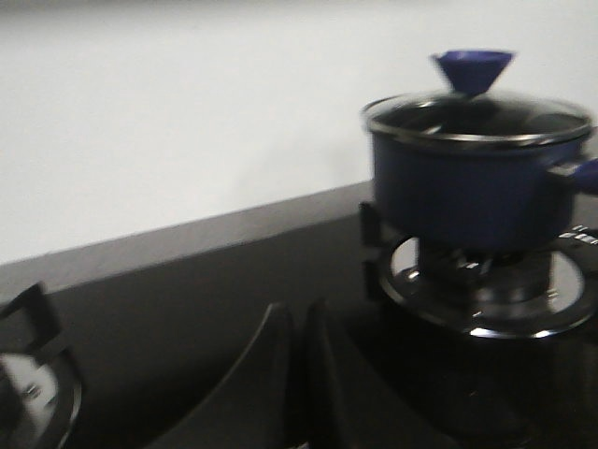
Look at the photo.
(1) distance camera pixel [63, 224]
Roughly is fine. Tell me briefly.
Solution: Its depth is about 51 centimeters.
(2) What depth does the camera see pixel [129, 29] at? Roughly is fine. Tell me briefly.
Solution: Around 47 centimeters.
(3) Need the farther of pixel [588, 367] and pixel [78, 89] from the camera. Tell me briefly.
Solution: Looks like pixel [78, 89].
(4) Pixel [414, 52] is how far from the camera? Roughly is fine. Tell me briefly.
Solution: Estimated at 61 centimeters.
(5) Estimate the camera's range to pixel [510, 400]. Roughly is fine. Tell me briefly.
Solution: About 29 centimeters from the camera.
